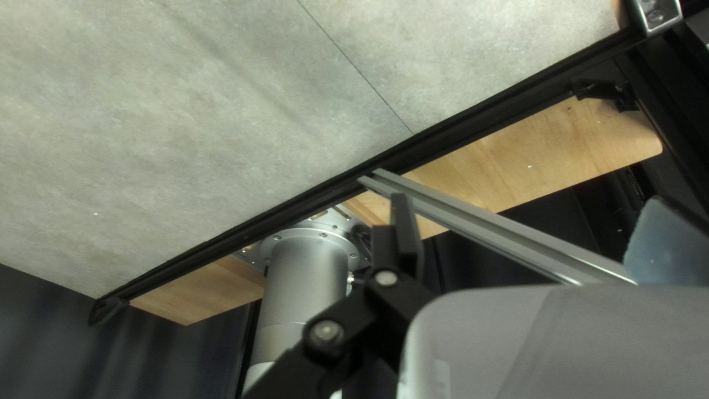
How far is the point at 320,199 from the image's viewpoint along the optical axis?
0.39 metres

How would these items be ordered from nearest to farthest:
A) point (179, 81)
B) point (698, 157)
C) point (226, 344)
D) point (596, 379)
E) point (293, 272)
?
point (596, 379) < point (698, 157) < point (179, 81) < point (293, 272) < point (226, 344)

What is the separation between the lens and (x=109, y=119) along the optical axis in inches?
13.55

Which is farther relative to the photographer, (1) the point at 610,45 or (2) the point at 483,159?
(2) the point at 483,159

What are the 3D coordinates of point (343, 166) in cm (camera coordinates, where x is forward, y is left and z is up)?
(37.5, 0.8, 3.4)

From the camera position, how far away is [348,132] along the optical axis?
0.34 m

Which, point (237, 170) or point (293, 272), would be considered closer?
point (237, 170)

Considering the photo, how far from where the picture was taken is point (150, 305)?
645mm

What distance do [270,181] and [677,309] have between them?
1.162 ft

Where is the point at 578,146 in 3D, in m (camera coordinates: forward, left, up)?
(0.346, -0.197, 0.049)

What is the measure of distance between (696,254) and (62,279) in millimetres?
710

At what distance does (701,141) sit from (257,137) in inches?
12.00

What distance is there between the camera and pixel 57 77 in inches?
12.33

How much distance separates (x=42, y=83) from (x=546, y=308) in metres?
0.39

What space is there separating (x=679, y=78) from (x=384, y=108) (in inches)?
7.37

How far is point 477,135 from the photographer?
1.039ft

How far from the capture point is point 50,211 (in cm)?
45.3

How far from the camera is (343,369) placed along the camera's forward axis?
0.10 metres

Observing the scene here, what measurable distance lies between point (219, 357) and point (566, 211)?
2.429 feet

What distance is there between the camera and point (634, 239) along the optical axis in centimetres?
12.2

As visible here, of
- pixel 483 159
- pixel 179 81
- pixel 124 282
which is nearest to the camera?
pixel 179 81

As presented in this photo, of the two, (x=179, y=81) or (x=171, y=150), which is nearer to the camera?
(x=179, y=81)

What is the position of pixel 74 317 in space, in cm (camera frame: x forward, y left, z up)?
(63.8, 44.6, -18.4)
